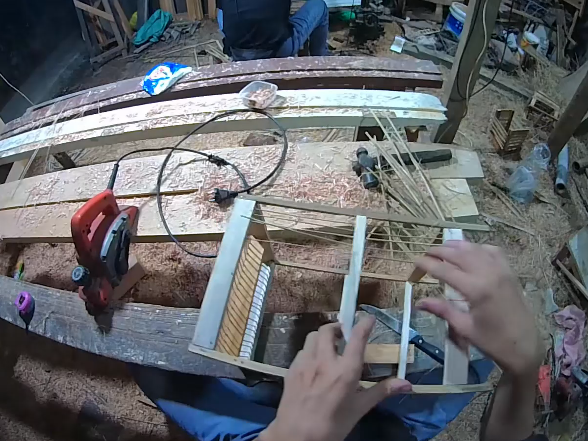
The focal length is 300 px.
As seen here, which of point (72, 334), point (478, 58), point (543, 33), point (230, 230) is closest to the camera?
point (230, 230)

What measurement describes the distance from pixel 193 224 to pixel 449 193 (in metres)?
0.62

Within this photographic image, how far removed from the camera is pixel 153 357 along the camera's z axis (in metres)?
0.49

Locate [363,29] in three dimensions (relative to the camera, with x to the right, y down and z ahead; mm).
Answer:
(510, -1400, 1854)

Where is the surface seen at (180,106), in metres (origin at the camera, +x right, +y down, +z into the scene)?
(-0.364, -0.359, 0.860)

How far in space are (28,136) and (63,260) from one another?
0.56 metres

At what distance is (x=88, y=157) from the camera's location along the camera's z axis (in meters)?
1.58

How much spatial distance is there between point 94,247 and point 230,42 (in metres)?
1.32

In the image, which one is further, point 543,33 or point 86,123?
point 543,33

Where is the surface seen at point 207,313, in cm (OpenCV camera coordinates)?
(-9.8, 10.7, 32.3)

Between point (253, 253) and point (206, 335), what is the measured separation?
0.18m

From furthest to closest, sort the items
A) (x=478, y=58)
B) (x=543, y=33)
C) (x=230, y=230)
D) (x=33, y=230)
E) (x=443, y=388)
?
1. (x=543, y=33)
2. (x=478, y=58)
3. (x=33, y=230)
4. (x=230, y=230)
5. (x=443, y=388)

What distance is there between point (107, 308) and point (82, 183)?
42.3 cm

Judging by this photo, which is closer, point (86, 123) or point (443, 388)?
point (443, 388)

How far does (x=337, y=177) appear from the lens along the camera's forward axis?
2.276ft

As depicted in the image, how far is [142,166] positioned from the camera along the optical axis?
2.451 feet

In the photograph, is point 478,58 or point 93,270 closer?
point 93,270

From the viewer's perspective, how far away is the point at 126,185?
27.79 inches

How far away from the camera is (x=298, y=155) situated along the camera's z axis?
2.395 ft

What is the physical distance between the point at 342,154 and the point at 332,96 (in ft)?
0.78

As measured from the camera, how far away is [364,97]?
84.4 cm

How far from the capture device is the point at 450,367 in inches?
10.69

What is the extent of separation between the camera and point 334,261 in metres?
1.05
